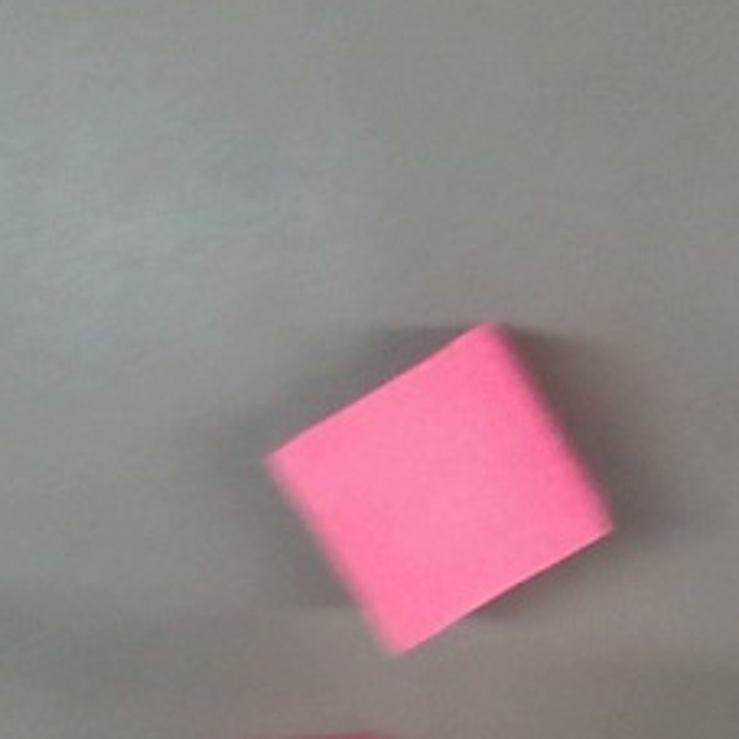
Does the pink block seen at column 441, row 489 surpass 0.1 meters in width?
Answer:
no
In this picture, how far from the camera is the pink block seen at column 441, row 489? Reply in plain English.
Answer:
The distance from the camera to the pink block seen at column 441, row 489 is 0.310 meters.
